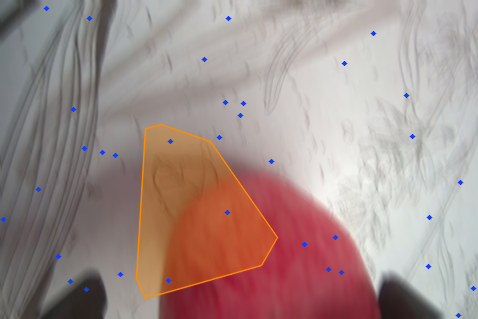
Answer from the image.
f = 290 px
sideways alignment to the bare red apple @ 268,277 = Right: 0.6 centimeters.
